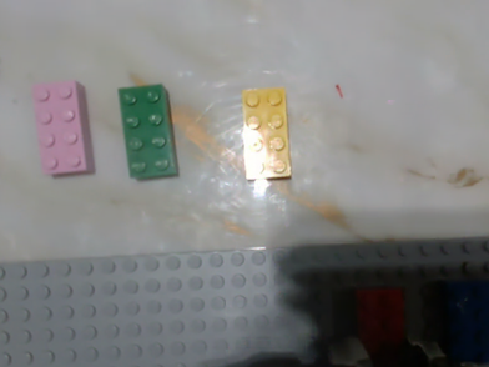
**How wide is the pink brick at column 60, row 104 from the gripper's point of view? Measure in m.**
About 0.017 m.

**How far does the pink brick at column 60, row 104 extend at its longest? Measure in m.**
Roughly 0.032 m.

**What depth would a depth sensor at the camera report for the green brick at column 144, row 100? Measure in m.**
Its depth is about 0.203 m.

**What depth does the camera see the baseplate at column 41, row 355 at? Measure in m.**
About 0.211 m from the camera.

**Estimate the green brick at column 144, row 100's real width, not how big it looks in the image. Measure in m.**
0.016 m wide.

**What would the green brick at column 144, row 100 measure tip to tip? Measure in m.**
I'd guess 0.032 m.

